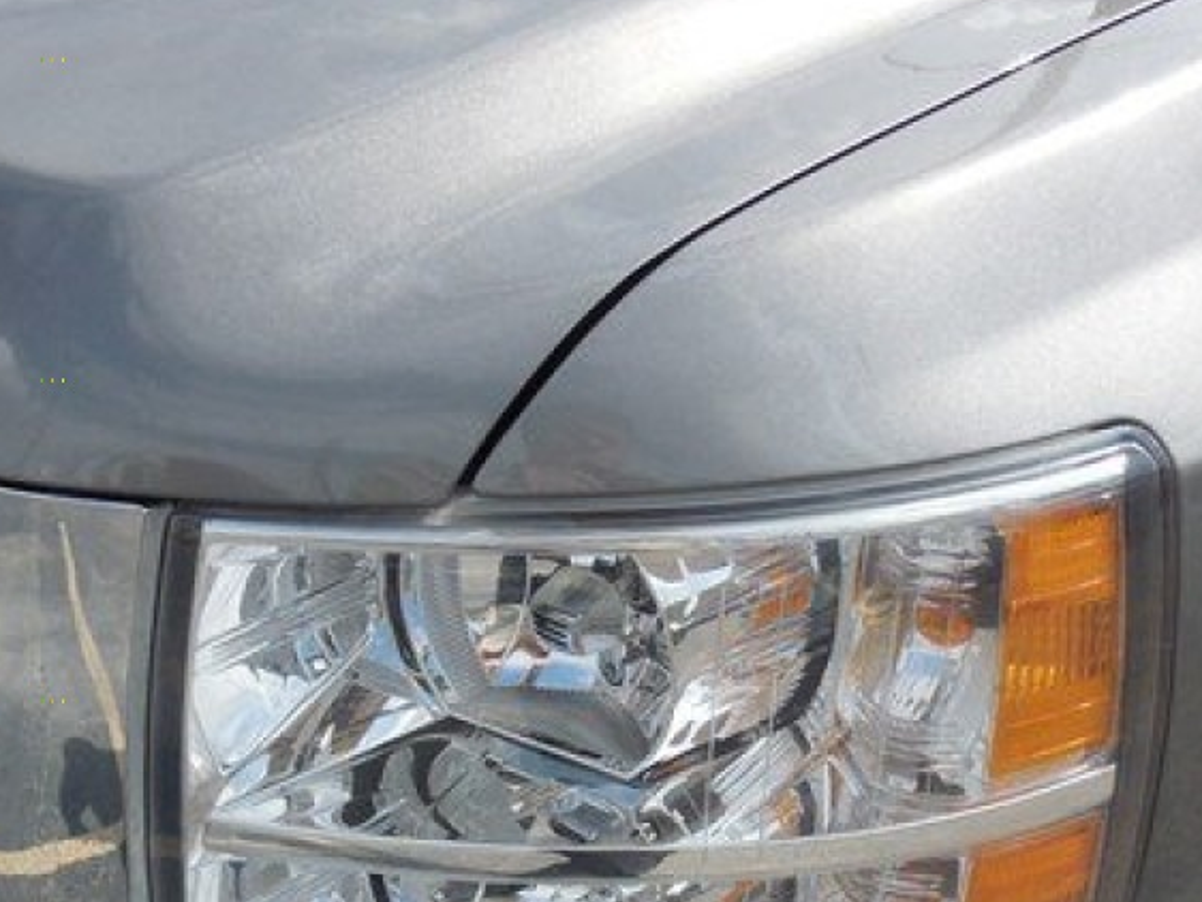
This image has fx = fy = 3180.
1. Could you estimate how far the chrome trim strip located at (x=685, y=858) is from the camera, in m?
about 1.55 meters
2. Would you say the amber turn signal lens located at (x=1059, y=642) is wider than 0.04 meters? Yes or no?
yes
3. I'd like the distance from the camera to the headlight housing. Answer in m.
about 1.55 meters
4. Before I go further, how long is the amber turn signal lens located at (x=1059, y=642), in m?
about 0.13 meters
